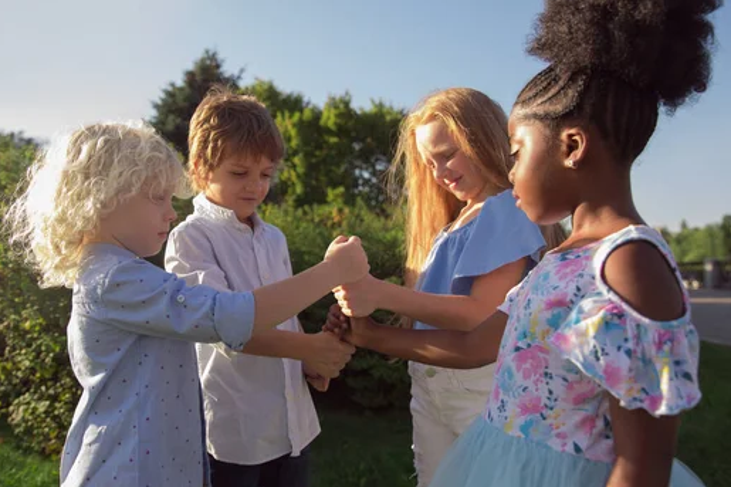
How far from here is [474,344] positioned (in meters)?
2.15

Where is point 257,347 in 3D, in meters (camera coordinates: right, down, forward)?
(-0.34, 0.33, 2.33)

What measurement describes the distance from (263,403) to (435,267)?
74 centimetres

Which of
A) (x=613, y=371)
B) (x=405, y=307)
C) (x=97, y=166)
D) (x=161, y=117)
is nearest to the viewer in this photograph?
(x=613, y=371)

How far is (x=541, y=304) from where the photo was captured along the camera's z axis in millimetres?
1484

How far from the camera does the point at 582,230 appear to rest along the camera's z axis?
1.52m

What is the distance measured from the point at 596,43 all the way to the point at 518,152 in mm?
282

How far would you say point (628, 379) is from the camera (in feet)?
4.16

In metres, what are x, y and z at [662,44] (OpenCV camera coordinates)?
(0.57, -0.38, 1.42)

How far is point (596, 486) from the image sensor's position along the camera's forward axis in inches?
55.5

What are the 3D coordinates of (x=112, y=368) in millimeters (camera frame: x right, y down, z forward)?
(-674, 333, 1959)

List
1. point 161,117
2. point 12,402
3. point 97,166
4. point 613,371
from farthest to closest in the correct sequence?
point 161,117
point 12,402
point 97,166
point 613,371

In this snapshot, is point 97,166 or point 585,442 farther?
point 97,166

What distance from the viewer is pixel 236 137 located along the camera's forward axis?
8.21 feet

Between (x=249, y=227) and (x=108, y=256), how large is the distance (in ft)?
2.34

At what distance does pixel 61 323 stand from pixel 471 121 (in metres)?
3.88

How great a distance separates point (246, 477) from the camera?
2.45 m

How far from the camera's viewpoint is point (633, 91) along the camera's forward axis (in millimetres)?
1464

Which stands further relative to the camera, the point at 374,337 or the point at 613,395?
the point at 374,337

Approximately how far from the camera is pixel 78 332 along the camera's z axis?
2.01 metres

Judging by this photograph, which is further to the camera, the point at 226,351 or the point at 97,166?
the point at 226,351

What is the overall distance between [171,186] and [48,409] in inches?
158

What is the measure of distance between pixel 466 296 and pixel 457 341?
0.69ft
